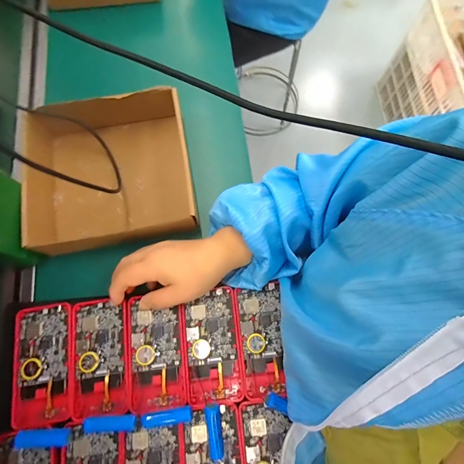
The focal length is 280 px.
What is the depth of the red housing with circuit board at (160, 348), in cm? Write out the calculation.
Opposite edges: (138, 296), (143, 414)
Actual size ≈ 13.4 cm
Apparent size = √((143 − 138)² + (414 − 296)²) = 118 px
Depth = focal length × actual size ÷ apparent size = 280 × 13.4 ÷ 118 = 31.8 cm
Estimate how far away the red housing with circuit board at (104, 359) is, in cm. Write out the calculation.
Opposite edges: (101, 299), (101, 416)
Actual size ≈ 13.2 cm
Apparent size = 416 − 299 = 117 px
Depth = focal length × actual size ÷ apparent size = 280 × 13.2 ÷ 117 = 31.6 cm
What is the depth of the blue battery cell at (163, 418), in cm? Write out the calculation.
Opposite edges: (141, 423), (192, 413)
Actual size ≈ 5.5 cm
Apparent size = √((192 − 141)² + (423 − 413)²) = 52 px
Depth = focal length × actual size ÷ apparent size = 280 × 5.5 ÷ 52 = 29.6 cm
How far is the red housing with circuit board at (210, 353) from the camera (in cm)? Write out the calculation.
Opposite edges: (217, 287), (226, 404)
Actual size ≈ 13.4 cm
Apparent size = √((226 − 217)² + (404 − 287)²) = 117 px
Depth = focal length × actual size ÷ apparent size = 280 × 13.4 ÷ 117 = 32.1 cm
